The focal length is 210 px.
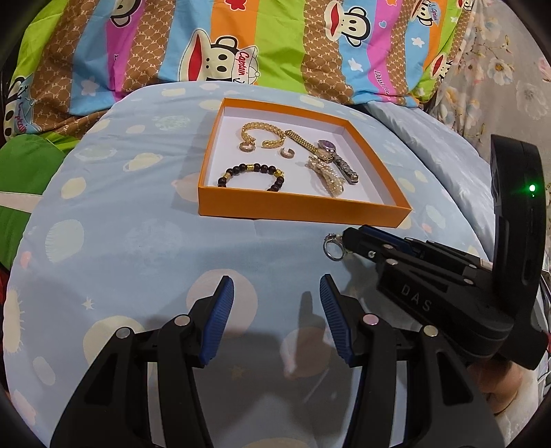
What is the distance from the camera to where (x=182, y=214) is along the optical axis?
0.163m

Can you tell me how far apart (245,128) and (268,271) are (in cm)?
20.2

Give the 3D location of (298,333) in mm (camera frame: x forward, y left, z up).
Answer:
(126, -15, -73)

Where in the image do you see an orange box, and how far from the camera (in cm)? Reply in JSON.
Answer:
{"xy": [303, 207], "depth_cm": 17.1}

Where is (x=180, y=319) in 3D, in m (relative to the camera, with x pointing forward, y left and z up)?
(0.073, 0.038, -0.039)

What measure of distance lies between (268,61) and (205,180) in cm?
49.3

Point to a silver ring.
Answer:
(333, 246)

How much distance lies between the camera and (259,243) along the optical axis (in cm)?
16.3

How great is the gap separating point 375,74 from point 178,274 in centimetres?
85.9

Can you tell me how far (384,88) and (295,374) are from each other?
0.841 m

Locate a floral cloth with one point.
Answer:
(499,69)

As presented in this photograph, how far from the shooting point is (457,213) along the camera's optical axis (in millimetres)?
297

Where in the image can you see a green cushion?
[24, 179]

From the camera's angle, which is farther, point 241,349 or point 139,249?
point 139,249

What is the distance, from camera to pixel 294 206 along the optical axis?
0.170m

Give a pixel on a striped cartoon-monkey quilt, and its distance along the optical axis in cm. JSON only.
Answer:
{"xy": [276, 45], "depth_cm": 43.4}

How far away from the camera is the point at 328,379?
0.109 meters

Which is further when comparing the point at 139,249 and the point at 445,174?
the point at 445,174

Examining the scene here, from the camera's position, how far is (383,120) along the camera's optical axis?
49.3 cm

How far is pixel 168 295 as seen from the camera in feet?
0.398

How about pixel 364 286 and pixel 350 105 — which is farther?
pixel 350 105

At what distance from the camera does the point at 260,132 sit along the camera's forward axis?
0.273m
